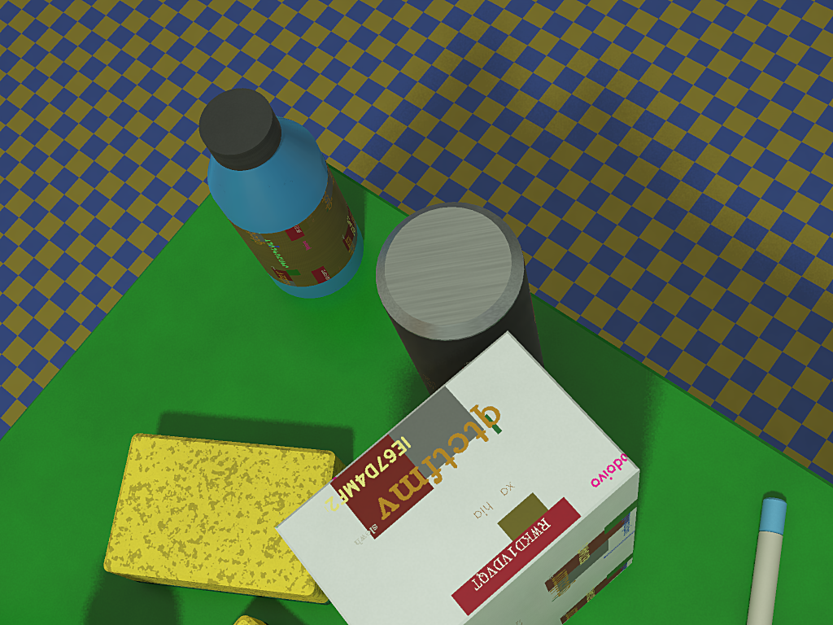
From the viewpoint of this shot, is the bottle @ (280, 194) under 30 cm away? No.
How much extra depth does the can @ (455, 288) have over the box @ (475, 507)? Around 6.9 cm.
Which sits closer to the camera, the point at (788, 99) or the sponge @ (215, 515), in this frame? The sponge @ (215, 515).
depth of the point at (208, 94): Around 172.0 cm.
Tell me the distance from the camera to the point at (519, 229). Around 155.2 cm.
